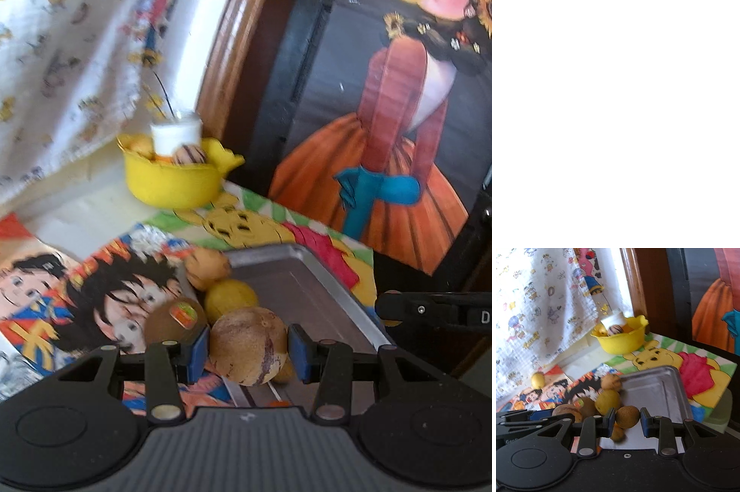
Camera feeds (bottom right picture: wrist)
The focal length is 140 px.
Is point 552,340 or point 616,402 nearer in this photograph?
point 616,402

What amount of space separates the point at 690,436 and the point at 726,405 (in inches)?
25.16

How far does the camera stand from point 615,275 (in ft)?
1.770

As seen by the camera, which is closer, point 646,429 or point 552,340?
point 646,429

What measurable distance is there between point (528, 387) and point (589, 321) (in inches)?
14.47

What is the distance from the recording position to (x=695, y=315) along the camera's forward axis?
22.76 inches

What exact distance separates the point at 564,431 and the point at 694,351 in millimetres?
469

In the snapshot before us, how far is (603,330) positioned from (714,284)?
0.524 meters

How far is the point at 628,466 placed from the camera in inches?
1.80

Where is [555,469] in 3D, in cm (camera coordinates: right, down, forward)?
(-2.5, 3.8, 4.0)

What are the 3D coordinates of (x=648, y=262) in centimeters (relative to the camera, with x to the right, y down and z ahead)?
(11.6, -45.8, 45.1)

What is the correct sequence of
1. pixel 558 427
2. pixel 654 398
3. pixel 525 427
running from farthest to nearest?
pixel 654 398, pixel 525 427, pixel 558 427

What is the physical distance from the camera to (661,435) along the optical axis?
2.68 inches

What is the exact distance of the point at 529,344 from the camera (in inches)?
16.02

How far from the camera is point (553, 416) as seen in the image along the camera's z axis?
0.166 meters

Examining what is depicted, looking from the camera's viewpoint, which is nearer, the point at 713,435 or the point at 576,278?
the point at 713,435

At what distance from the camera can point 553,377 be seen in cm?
51.8

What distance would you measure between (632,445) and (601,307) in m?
0.494

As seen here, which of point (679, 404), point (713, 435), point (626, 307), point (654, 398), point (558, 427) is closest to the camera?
point (713, 435)

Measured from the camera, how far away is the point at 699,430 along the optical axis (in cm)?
7.1

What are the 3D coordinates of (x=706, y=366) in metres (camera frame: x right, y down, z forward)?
(0.262, -0.014, 0.356)

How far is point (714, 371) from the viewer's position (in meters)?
0.331

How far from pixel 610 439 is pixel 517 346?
0.412 metres
